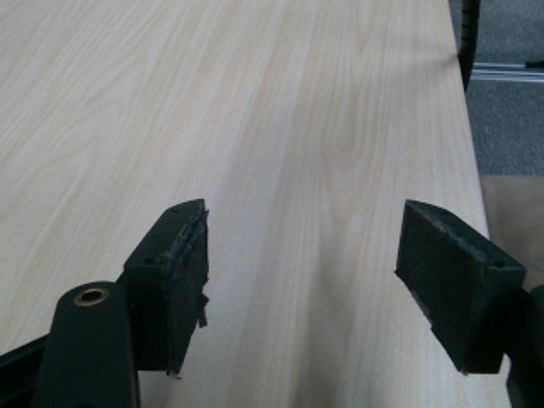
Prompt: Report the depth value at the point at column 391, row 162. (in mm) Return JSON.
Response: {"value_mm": 209}

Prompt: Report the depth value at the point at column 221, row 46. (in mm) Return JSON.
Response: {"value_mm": 293}

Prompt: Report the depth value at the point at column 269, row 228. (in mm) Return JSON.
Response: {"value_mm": 190}

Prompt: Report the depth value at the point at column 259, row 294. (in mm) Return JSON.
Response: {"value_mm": 170}

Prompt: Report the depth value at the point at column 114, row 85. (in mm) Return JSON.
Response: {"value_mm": 275}

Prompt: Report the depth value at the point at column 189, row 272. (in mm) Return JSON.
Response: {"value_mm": 84}

